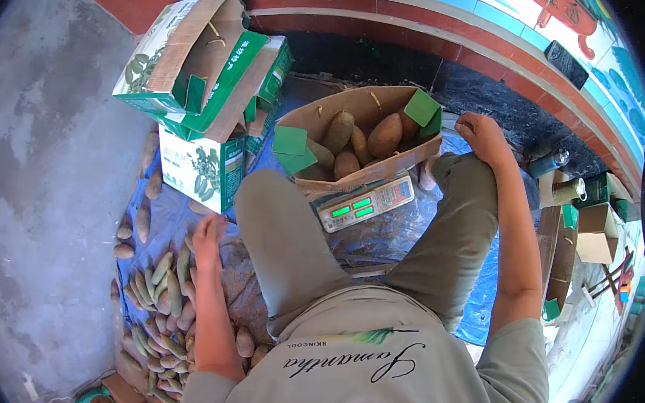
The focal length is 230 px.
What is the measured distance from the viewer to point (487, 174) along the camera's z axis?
0.311 m

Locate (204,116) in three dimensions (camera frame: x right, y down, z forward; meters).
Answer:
(-0.295, -0.219, 0.509)

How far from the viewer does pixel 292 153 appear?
485 mm

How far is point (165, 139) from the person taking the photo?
67.7cm

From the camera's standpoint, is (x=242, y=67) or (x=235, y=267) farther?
(x=235, y=267)

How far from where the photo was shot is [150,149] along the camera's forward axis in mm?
878

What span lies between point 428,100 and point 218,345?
2.135ft

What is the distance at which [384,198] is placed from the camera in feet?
2.395

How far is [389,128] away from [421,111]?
0.295 feet

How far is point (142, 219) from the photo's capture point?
0.814 metres

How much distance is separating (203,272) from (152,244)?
707mm

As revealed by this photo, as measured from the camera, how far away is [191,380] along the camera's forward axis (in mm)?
219

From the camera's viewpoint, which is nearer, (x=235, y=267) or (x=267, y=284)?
(x=267, y=284)

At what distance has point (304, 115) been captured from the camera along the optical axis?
528mm

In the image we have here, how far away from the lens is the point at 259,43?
51.9cm

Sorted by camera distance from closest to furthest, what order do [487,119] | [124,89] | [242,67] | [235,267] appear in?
[487,119] → [124,89] → [242,67] → [235,267]

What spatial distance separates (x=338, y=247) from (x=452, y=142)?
1.910ft

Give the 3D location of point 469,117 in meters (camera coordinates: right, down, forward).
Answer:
(0.257, -0.144, 0.325)

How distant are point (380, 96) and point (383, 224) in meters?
0.427

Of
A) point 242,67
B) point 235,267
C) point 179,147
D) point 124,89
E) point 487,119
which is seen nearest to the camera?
point 487,119

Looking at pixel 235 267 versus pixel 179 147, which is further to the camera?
pixel 235 267

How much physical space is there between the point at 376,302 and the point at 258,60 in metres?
0.714

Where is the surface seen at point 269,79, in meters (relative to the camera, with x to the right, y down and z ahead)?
(-0.157, -0.374, 0.630)
